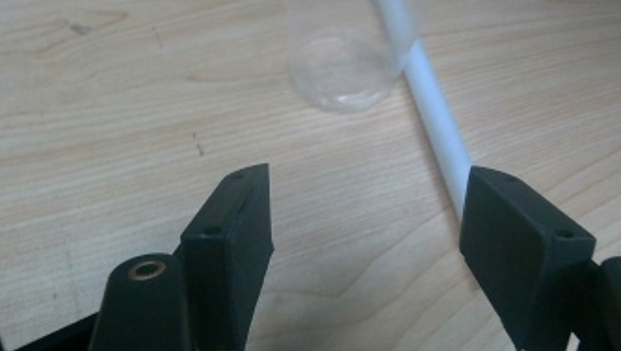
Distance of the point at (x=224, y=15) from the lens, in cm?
The camera is 20.2 centimeters from the point at (x=224, y=15).

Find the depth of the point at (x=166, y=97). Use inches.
6.8 inches or so.

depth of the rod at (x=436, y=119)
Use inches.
The camera is 6.4 inches from the rod at (x=436, y=119).

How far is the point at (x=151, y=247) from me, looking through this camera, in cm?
It's about 13.8 centimeters away.

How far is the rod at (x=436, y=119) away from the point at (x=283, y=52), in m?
Straight line: 0.078 meters.

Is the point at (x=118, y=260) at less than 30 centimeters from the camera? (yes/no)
yes

